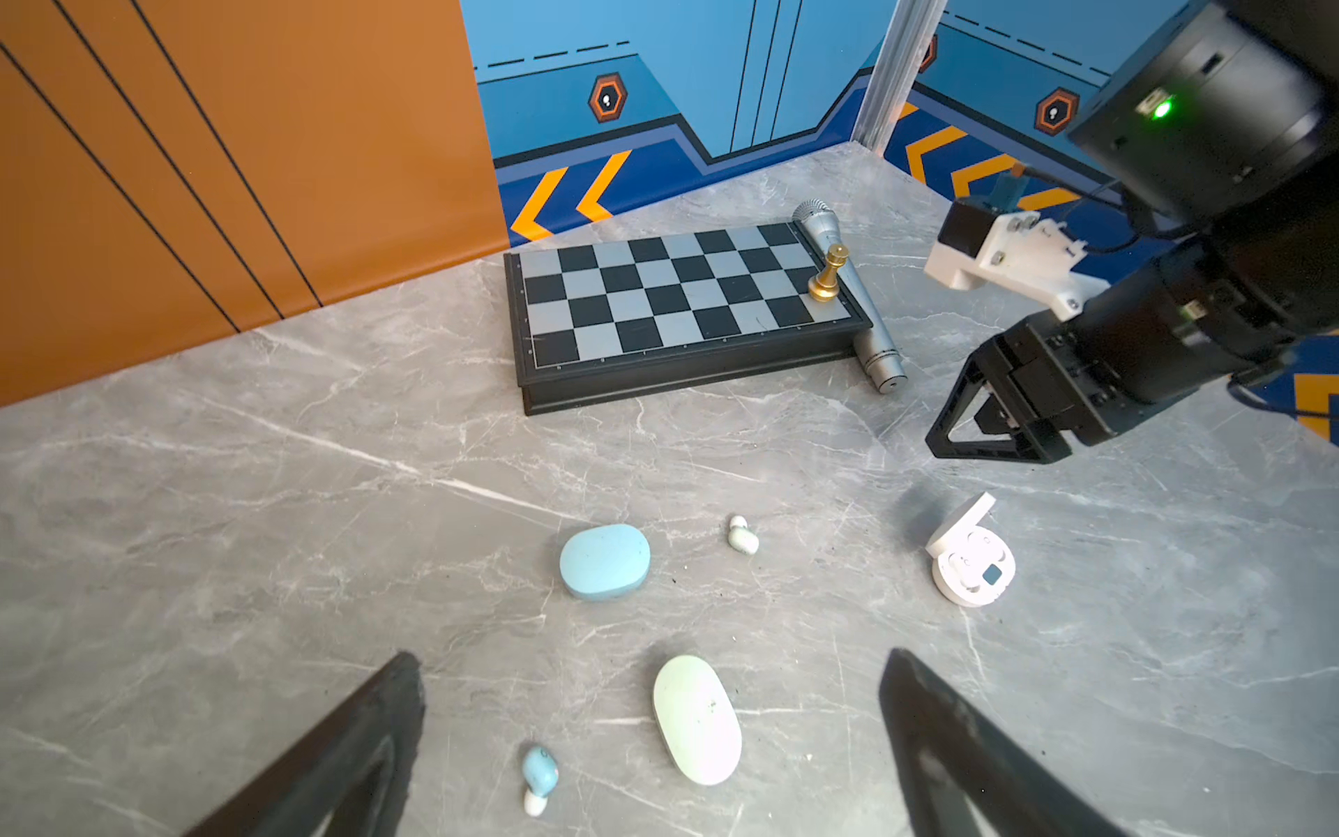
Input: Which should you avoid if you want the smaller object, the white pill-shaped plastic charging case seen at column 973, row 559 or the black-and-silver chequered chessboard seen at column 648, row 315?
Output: the black-and-silver chequered chessboard
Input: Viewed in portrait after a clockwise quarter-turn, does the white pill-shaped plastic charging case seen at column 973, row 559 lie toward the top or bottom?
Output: bottom
